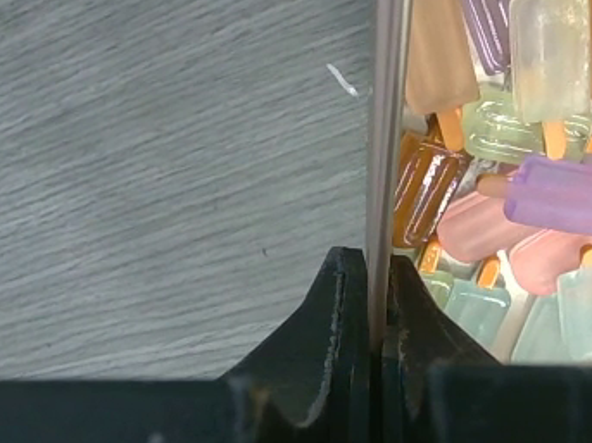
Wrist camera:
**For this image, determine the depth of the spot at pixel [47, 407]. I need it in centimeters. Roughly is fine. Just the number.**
3

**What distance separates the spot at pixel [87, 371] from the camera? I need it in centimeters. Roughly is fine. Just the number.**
25

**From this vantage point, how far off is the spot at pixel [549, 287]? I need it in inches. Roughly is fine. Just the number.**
6

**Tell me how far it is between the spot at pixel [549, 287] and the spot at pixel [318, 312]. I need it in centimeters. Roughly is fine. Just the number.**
9

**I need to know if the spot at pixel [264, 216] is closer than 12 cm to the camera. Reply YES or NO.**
NO

